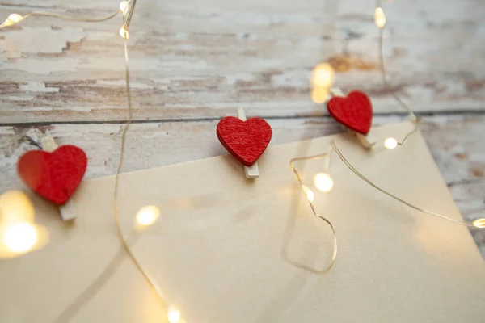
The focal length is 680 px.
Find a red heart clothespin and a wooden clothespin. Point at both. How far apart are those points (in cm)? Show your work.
Red heart clothespin: at (53, 173), depth ≈ 24.6 cm
Wooden clothespin: at (69, 203), depth ≈ 24.7 cm
Difference across the image ≈ 1.3 cm
Depth difference = 24.7 - 24.6 = 0.1 cm
Distance = sqrt(difference across the image^2 + depth difference^2) = sqrt(1.3^2 + 0.1^2) = 1.3 cm
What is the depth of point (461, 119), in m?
0.319
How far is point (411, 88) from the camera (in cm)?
32.0
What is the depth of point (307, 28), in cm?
32.0
